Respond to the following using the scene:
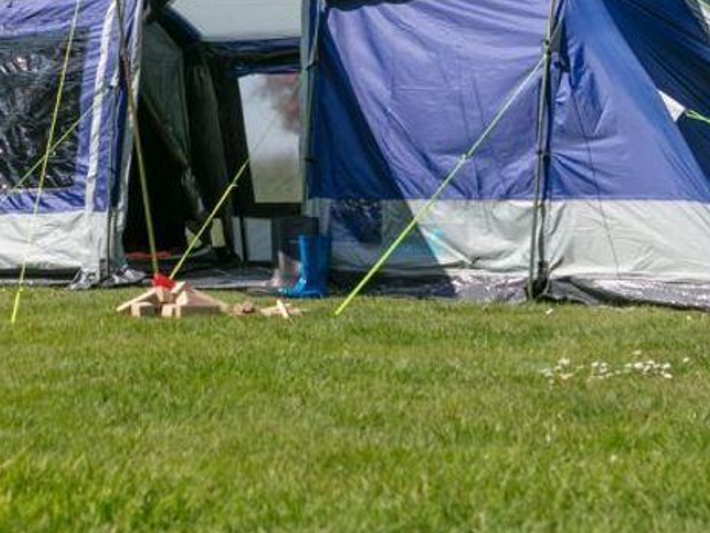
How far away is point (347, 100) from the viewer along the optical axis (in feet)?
30.0

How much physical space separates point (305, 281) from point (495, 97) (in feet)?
5.41

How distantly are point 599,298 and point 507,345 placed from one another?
8.03 feet

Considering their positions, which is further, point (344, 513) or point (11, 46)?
point (11, 46)

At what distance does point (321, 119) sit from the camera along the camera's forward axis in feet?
30.2

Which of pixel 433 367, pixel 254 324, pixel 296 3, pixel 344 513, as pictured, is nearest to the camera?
pixel 344 513

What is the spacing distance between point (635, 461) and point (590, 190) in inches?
199

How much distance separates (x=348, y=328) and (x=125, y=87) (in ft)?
11.6

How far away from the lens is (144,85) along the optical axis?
1020 centimetres

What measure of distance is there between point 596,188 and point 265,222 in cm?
329

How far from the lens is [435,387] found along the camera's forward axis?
477 cm

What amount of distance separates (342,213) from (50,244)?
2101 millimetres

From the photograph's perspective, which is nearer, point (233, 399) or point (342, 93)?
point (233, 399)

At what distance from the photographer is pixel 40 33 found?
9696 mm

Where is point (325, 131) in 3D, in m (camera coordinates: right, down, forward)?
(-0.20, -0.90, 9.18)

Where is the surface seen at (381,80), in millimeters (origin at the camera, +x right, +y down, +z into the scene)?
(169, -1220, 9041)

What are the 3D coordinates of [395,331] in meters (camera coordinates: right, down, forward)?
(0.17, 0.30, 6.50)

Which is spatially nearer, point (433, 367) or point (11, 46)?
point (433, 367)

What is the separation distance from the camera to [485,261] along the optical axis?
28.8 ft

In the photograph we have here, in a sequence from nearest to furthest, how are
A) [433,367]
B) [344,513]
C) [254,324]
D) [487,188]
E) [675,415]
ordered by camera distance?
[344,513] < [675,415] < [433,367] < [254,324] < [487,188]

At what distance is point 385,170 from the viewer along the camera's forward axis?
903 centimetres

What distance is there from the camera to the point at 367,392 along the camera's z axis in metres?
4.62

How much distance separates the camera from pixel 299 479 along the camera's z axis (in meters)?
3.21
